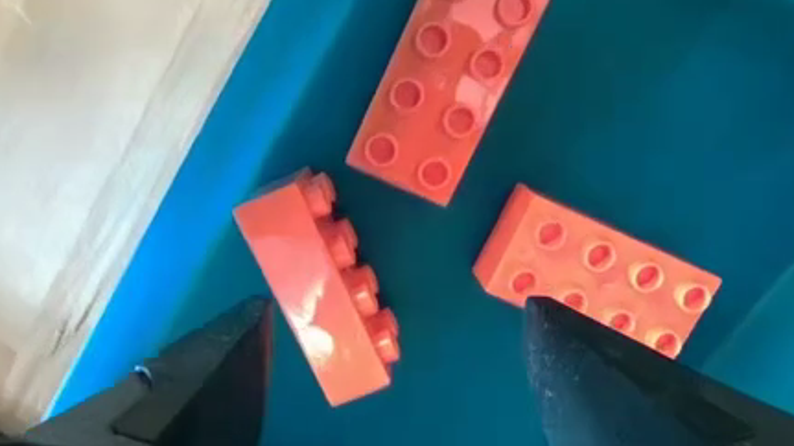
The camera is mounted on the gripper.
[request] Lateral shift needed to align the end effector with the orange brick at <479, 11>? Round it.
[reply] Right by 2 centimeters
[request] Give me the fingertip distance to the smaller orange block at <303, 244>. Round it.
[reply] Approx. 6 centimeters
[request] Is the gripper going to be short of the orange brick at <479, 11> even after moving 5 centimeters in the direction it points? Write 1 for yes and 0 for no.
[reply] 1
